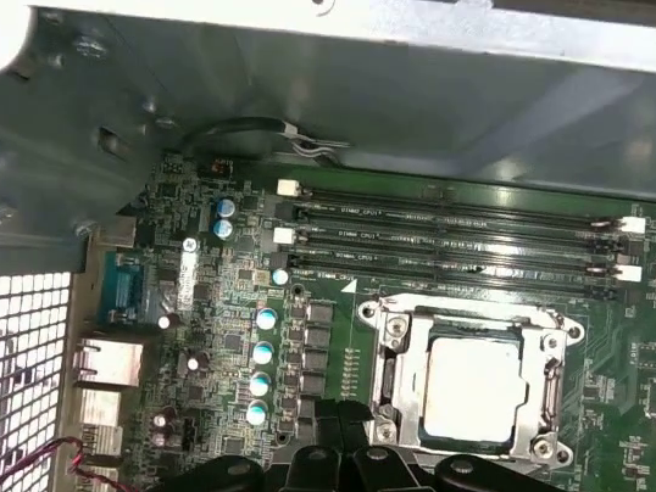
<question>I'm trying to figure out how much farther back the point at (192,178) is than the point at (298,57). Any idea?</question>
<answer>around 0.101m</answer>
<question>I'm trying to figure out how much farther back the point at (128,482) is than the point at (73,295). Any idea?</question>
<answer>around 0.028m</answer>
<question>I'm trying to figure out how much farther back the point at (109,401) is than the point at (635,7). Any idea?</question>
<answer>around 0.114m</answer>
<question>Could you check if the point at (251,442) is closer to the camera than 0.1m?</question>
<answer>no</answer>
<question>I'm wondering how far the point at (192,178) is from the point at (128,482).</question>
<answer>around 0.136m</answer>
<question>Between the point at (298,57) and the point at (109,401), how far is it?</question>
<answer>around 0.149m</answer>
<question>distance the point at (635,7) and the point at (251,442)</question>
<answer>around 0.205m</answer>
